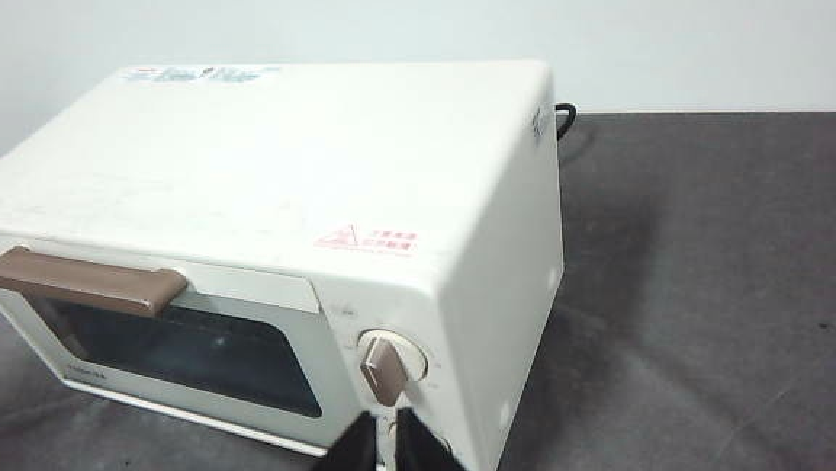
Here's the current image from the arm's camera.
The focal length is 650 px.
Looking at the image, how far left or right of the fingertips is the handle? left by 12.7 cm
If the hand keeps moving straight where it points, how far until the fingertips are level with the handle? around 20.3 cm
